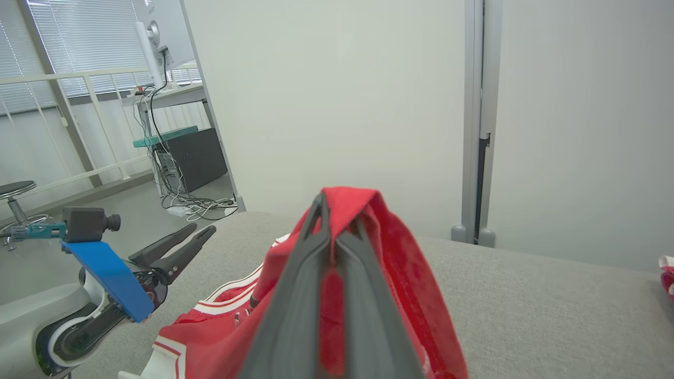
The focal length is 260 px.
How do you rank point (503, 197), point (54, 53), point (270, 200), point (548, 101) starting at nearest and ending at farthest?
point (548, 101) < point (503, 197) < point (270, 200) < point (54, 53)

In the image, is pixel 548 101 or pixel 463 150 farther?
pixel 463 150

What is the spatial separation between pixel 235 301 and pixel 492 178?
622 mm

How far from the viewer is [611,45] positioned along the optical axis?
0.43 m

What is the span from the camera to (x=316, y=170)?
91.3 cm

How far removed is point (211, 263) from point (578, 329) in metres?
0.55

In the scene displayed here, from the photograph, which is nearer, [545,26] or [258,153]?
[545,26]

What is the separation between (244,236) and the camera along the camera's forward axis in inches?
22.85

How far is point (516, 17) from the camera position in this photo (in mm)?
490

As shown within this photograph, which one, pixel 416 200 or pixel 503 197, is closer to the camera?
pixel 503 197

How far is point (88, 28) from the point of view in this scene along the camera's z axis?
226.4 cm

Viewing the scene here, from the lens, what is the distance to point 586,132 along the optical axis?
1.633 ft

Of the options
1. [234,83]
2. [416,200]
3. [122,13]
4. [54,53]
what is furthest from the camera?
[122,13]

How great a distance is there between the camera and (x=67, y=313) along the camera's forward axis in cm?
20.4

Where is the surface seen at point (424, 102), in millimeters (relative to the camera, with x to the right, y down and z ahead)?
(226, -209, 642)

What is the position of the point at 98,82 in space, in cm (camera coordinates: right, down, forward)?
(-226.5, -98.8, 238.3)

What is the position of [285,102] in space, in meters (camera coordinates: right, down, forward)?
(-0.167, -0.284, 0.872)

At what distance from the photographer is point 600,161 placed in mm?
502

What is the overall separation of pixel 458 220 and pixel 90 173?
3.23 m

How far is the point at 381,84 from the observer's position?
0.68 m

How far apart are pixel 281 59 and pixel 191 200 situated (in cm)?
150.6

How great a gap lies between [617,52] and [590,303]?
1.492ft

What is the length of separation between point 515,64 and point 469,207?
34.9 centimetres
